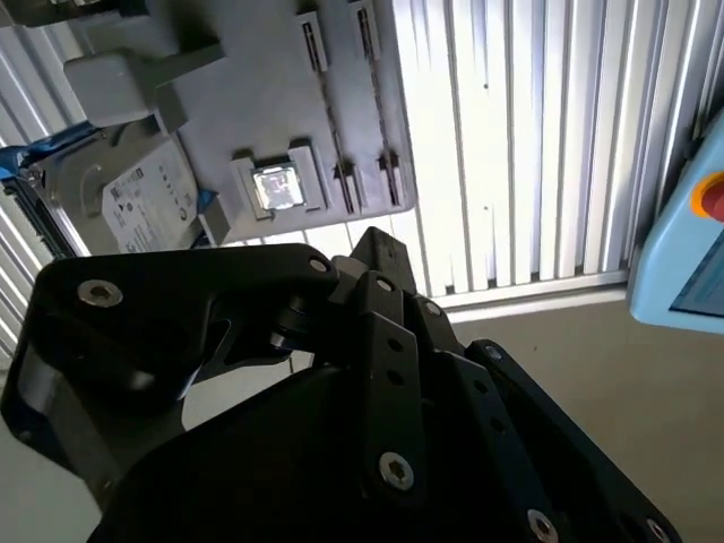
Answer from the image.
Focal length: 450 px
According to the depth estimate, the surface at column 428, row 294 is 0.431 m from the camera.
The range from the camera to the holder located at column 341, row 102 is 0.328 m.
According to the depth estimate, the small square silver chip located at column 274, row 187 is 0.353 m from the camera.
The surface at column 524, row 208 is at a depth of 0.379 m.
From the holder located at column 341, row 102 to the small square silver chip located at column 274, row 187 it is 0.083 m.
